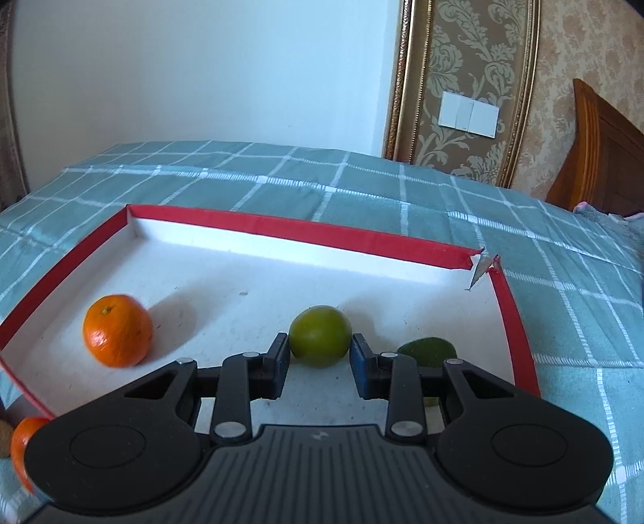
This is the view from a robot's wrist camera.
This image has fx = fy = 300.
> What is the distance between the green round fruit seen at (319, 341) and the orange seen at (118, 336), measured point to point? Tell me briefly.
~0.105m
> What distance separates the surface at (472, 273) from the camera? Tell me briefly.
Around 0.213m.
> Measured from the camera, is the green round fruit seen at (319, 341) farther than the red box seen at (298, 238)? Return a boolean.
False
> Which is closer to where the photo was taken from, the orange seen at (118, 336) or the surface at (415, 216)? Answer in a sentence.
That's the orange seen at (118, 336).
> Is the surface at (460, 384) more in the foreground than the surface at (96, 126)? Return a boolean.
True
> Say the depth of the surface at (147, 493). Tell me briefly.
0.033m.
